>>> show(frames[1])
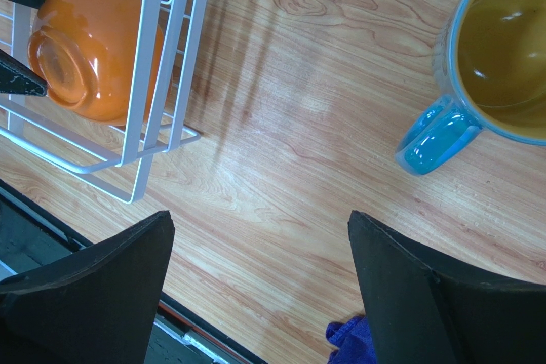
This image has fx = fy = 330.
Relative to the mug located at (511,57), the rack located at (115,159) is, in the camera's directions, 26.8 centimeters to the left, 6.6 centimeters down and 2.2 centimeters forward.
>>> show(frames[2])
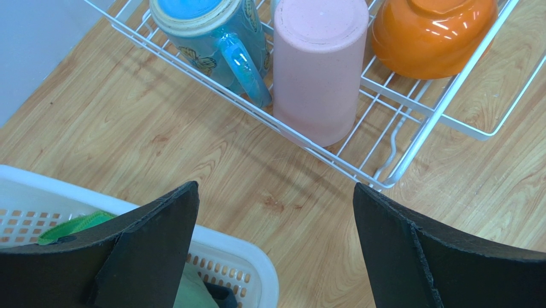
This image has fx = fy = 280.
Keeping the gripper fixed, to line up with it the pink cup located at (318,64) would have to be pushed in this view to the left.
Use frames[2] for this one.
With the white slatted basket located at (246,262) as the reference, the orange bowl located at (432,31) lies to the right in the picture.
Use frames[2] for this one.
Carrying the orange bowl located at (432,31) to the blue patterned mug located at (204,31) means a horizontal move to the left in the frame.
